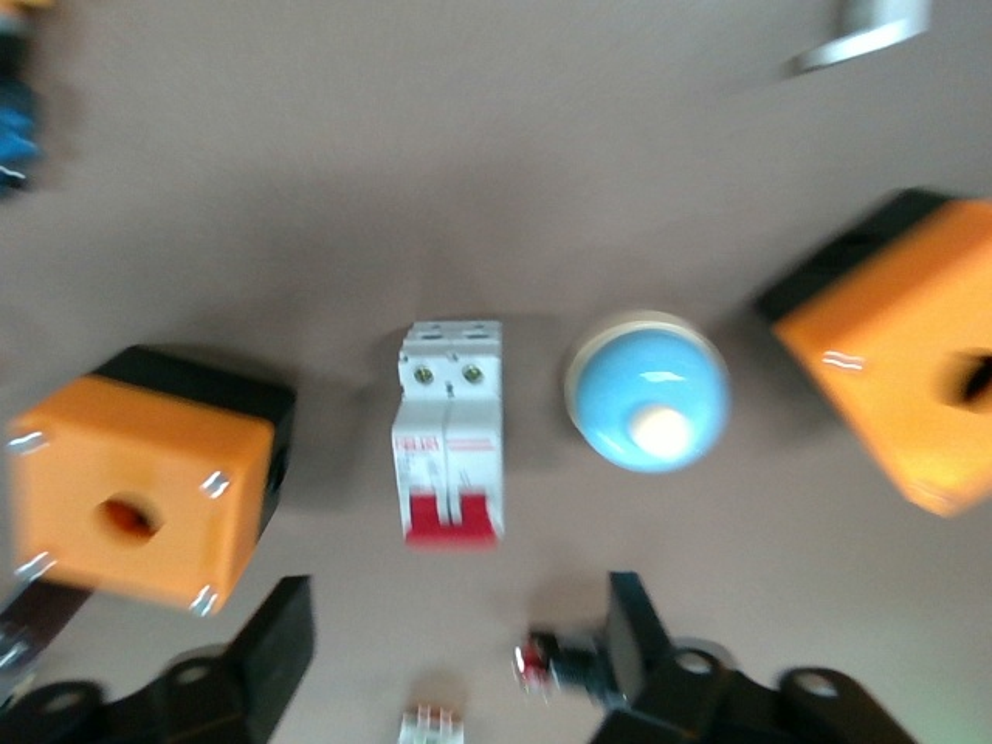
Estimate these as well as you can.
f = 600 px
[request] The blue-domed button sideways from the fingers: how far in mm?
[reply] right 65
[request] The breaker sideways from the fingers: how far in mm?
[reply] left 5
[request] As viewed from the wrist camera, by how much is the breaker above or below the gripper's line in mm?
[reply] up 36
